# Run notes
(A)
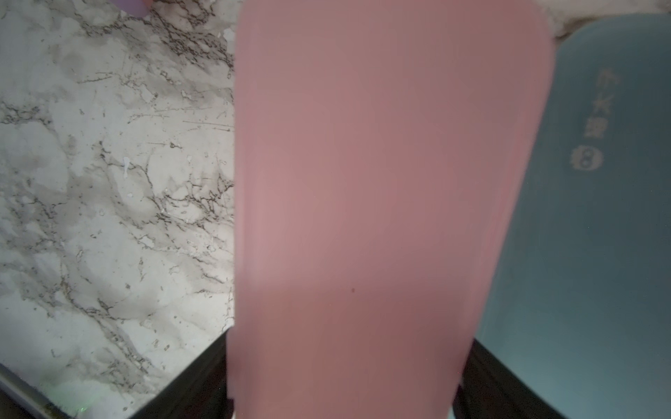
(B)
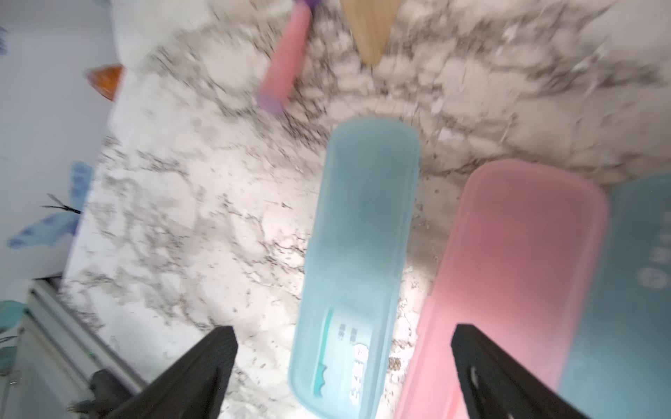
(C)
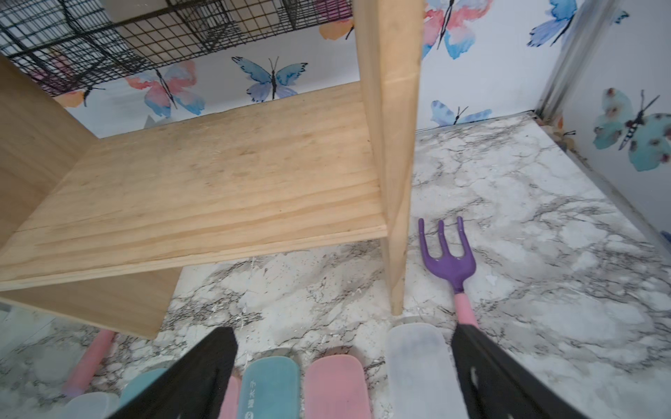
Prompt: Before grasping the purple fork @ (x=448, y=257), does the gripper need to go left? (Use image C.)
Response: No.

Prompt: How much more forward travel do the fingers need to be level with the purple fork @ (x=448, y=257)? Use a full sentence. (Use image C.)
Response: Moving straight along its axis, the tool tip reaches the level of the purple fork @ (x=448, y=257) after 22.5 cm.

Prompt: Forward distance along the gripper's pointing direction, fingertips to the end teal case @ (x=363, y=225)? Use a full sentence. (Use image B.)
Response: The gripper's remaining advance to be level with the end teal case @ (x=363, y=225) is 10.8 cm.

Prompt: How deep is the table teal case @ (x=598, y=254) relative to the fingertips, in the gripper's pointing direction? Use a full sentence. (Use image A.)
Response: In the gripper's forward direction, the gap from the tips to the table teal case @ (x=598, y=254) measures 2.5 cm.

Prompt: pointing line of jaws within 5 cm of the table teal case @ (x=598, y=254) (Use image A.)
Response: No.

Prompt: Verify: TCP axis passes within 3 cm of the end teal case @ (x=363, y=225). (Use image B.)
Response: Yes.

